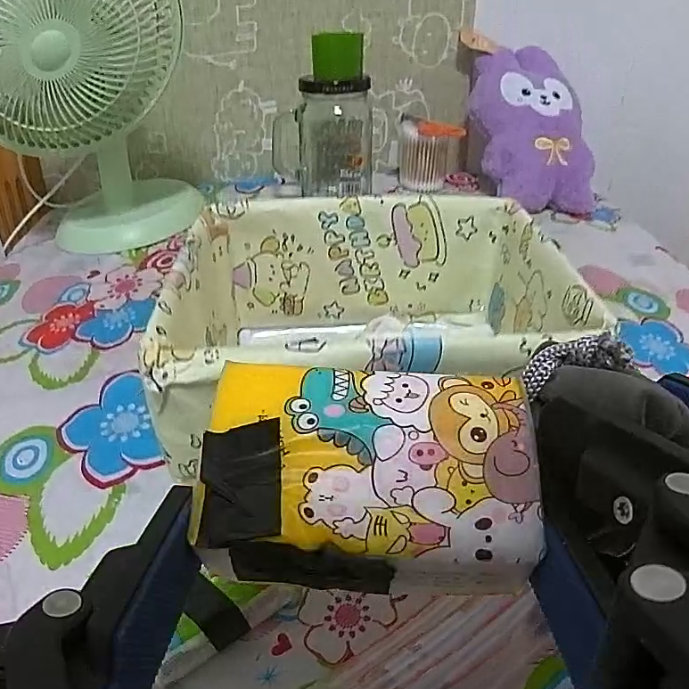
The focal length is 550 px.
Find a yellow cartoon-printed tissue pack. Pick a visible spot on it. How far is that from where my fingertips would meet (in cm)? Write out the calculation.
Where the fingertips would meet: pixel (358, 495), depth ≈ 13.1 cm
Yellow cartoon-printed tissue pack: pixel (342, 479), depth ≈ 11.1 cm
Ahead = object depth - fingertip depth = 11.1 - 13.1 = -2.0 cm
Right of the fingertips ≈ -0.3 cm
Down from the fingertips ≈ -0.9 cm
Distance = √(ahead² + right² + down²) = √((-2.0)² + (-0.3)² + (-0.9)²) = 2.2 cm
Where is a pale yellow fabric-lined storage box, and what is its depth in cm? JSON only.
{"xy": [471, 282], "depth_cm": 35.2}
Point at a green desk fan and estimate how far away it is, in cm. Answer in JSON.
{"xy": [65, 36], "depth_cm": 33.7}
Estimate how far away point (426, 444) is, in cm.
11.7
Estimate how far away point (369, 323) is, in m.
0.361
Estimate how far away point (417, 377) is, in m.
0.130
